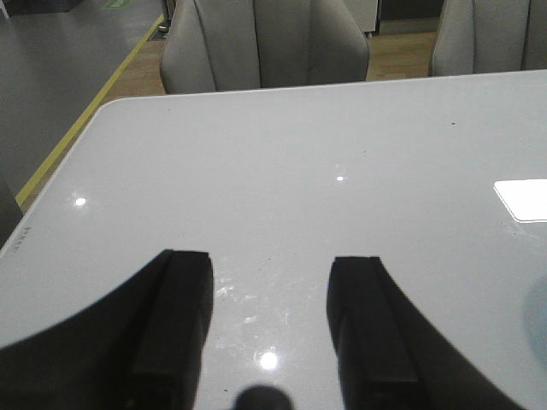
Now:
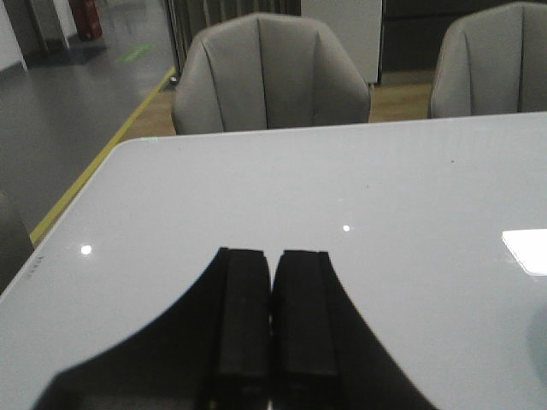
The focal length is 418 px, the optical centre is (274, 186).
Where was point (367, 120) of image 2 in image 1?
[364, 76]
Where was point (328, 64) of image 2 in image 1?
[325, 16]
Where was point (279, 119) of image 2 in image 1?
[273, 75]
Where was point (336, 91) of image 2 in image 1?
[333, 46]
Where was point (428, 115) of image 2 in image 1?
[429, 70]
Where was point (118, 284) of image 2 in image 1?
[108, 257]
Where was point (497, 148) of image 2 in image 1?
[498, 110]
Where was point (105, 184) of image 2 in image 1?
[92, 148]
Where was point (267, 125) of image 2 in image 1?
[261, 83]
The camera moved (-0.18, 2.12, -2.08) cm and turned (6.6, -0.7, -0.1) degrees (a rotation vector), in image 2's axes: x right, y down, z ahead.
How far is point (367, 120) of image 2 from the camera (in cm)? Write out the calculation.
Match in image 1: (364, 76)
Lens distortion: small
Without the rotation = (364, 76) rotated by (-6.6, 0.7, 0.1) degrees = (367, 126)
Parallax in y = 126 - 120 = 6 px, too small to triangulate
Depth by eye ≈ 104.2 cm
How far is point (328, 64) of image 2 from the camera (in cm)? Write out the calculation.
Match in image 1: (325, 16)
Lens distortion: small
Without the rotation = (325, 16) rotated by (-6.6, 0.7, 0.1) degrees = (328, 70)
Parallax in y = 70 - 64 = 6 px, too small to triangulate
Depth by eye ≈ 105.4 cm
